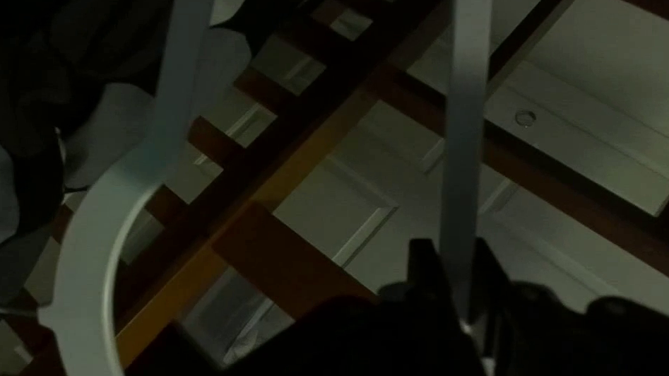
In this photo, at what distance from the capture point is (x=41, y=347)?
53.6 centimetres

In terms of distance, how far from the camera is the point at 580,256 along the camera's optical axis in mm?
1271

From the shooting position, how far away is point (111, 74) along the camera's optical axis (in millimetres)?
480

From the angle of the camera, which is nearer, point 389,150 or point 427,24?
point 427,24

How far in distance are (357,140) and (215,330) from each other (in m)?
0.76

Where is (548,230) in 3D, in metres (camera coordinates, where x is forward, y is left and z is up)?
(1.307, -0.548, -0.110)

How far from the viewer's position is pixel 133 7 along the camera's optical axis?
1.614 feet

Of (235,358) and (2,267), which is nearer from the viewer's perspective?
(2,267)

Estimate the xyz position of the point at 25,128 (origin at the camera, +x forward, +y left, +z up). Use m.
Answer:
(0.461, 0.267, 0.051)

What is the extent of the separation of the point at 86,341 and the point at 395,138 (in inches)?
52.32

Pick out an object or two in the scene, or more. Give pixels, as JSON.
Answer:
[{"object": "hanger", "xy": [82, 275]}]

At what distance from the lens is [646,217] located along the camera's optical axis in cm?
56.9

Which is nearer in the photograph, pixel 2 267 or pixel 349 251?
pixel 2 267

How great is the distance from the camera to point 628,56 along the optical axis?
134.5 cm

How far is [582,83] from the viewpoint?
1.35 metres

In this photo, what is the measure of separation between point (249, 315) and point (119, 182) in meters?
1.51

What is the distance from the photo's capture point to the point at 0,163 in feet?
1.48

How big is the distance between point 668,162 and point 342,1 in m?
0.95
